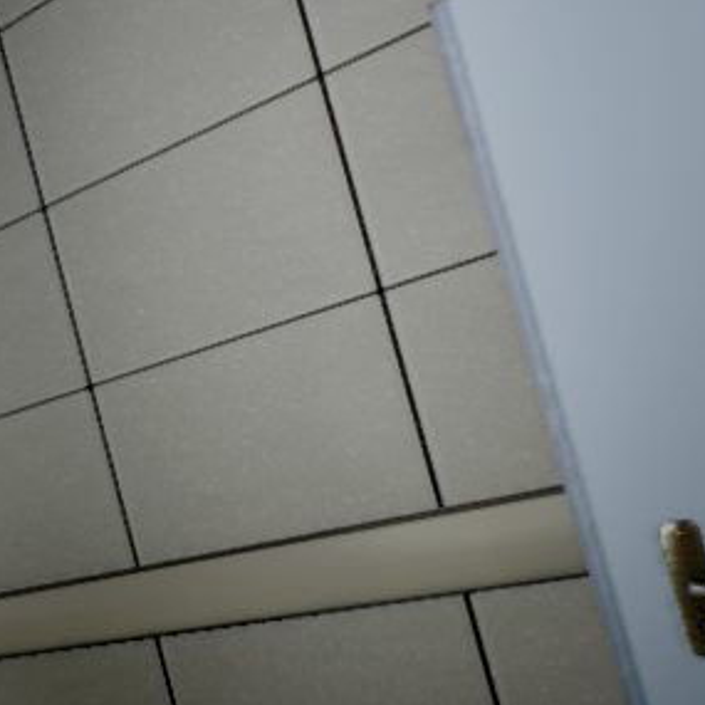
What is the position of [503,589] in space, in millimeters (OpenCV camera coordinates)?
(303, 497, 1664)

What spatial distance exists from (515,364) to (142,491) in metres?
0.97

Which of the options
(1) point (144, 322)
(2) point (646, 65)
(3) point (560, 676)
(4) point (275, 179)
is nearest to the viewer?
(2) point (646, 65)

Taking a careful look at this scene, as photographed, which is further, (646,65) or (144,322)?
(144,322)

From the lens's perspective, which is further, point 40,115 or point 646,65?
point 40,115

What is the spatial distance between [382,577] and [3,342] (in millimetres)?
1206

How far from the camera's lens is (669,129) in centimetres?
135

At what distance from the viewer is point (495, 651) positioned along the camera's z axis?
1673 millimetres

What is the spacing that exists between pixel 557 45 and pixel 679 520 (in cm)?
81

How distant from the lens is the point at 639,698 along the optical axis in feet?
4.68

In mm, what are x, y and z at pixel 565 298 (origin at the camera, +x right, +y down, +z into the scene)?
(349, -87, 1393)

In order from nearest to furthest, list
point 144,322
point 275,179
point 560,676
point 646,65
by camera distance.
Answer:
point 646,65, point 560,676, point 275,179, point 144,322

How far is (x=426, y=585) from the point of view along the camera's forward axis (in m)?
1.66

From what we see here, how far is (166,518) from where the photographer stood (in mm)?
1930

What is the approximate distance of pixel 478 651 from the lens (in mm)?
1685

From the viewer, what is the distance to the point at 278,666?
1.84m

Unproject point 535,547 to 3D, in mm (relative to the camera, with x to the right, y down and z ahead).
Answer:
(349, 389, 1588)

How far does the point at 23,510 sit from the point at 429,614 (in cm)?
114

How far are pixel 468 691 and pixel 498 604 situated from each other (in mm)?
207

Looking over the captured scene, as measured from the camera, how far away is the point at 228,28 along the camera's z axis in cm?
183

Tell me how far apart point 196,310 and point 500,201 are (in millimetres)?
797

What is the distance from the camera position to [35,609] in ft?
6.62

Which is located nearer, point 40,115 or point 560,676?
point 560,676
